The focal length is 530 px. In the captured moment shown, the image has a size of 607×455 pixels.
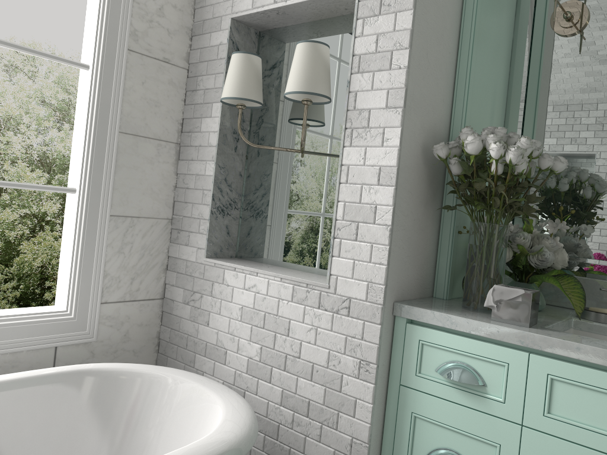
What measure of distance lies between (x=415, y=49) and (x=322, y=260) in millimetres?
900

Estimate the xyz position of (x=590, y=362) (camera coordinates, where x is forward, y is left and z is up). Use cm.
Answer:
(146, -80, -44)

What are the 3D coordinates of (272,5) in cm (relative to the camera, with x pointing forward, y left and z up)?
(220, 13, 84)

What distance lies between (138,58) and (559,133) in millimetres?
1843

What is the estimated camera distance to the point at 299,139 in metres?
2.30

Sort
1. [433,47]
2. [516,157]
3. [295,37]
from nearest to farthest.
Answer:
[516,157], [433,47], [295,37]

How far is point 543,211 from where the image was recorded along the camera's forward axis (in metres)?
2.21

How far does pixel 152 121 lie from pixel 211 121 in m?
0.28

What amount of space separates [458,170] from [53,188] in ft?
5.18

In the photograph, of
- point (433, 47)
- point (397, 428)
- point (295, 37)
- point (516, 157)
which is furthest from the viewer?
point (295, 37)

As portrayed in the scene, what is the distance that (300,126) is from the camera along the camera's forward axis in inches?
90.5

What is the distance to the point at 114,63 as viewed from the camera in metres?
2.25

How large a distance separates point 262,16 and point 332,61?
390 millimetres

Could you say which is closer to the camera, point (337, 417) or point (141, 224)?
point (337, 417)

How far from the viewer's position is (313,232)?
2210mm

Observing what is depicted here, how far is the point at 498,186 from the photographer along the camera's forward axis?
1.72 m

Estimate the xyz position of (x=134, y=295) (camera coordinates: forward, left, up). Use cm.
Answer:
(242, 78, -42)

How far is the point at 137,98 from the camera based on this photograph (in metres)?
2.35

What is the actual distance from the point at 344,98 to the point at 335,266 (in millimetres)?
712

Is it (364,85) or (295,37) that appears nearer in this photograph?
(364,85)

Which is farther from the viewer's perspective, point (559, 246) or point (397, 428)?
point (559, 246)

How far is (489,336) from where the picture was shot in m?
1.60

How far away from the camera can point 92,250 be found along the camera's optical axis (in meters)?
2.24
